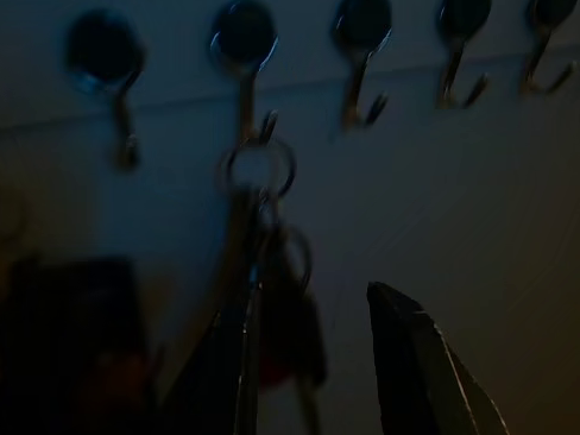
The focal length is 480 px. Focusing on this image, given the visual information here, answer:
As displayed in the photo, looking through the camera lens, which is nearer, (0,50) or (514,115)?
(0,50)

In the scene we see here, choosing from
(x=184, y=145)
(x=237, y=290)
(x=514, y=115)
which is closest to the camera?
(x=237, y=290)

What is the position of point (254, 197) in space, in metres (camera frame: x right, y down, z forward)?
(-0.011, -0.006, 0.153)

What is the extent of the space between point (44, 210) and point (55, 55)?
0.128 ft

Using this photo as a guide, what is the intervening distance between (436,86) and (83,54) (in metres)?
0.112

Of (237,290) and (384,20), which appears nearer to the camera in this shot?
(237,290)

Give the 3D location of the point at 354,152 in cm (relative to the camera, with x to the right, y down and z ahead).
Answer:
(2.1, -2.1, 16.5)

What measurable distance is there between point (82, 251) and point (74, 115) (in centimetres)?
3.7

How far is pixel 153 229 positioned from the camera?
0.144 metres

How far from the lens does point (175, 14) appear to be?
0.410 ft

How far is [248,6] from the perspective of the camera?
0.133 m

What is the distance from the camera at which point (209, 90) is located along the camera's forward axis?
13.7 centimetres

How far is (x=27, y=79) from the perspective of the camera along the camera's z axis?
0.378 ft

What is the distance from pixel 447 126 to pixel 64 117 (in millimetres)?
127

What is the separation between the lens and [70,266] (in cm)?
13.5

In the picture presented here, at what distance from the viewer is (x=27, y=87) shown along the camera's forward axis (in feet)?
0.380

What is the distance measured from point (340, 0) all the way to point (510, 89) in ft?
0.270

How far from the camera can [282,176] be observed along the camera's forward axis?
0.510 feet

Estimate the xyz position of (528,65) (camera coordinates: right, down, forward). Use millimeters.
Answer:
(87, -55, 187)

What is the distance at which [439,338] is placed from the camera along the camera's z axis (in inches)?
3.39

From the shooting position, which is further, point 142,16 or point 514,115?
point 514,115

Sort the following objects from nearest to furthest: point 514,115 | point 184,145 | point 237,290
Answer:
point 237,290 < point 184,145 < point 514,115

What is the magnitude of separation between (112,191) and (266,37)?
0.059 meters
